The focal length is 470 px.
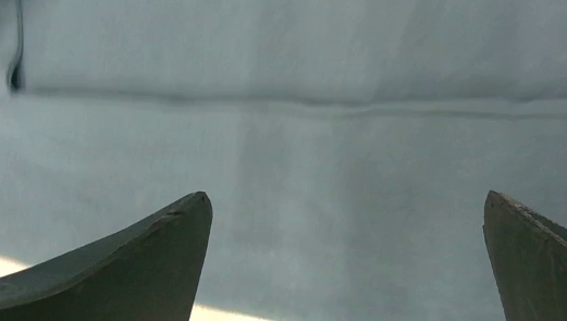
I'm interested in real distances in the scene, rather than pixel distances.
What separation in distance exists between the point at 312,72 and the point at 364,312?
11.3 centimetres

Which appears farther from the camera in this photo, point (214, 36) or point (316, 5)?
point (214, 36)

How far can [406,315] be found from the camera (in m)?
0.202

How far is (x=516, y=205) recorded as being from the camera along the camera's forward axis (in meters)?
0.120

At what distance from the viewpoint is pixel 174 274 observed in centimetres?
12.5

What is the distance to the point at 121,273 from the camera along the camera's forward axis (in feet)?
0.321

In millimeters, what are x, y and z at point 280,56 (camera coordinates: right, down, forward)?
(-1, -50, 228)

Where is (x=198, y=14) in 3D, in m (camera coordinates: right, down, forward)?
(-0.042, -0.075, 0.247)

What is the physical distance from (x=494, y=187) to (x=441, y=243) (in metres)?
0.033

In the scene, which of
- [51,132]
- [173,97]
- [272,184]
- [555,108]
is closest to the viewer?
[555,108]

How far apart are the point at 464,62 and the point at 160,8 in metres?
0.159

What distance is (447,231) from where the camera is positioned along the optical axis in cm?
19.5

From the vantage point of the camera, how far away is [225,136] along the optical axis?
0.239 m

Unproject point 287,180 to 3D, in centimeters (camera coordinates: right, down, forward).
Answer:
(0.3, 0.9, 22.5)

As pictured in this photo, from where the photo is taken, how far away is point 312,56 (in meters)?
0.221

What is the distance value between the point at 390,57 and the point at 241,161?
8.8cm

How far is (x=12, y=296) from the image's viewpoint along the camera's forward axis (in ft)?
0.249

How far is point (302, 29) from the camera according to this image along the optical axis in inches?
8.80

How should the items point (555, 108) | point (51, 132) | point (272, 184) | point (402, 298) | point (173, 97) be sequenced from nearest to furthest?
point (555, 108) < point (402, 298) < point (272, 184) < point (173, 97) < point (51, 132)

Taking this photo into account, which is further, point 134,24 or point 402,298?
point 134,24

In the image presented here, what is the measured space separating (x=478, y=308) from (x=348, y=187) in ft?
0.249

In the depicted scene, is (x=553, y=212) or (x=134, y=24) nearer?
(x=553, y=212)
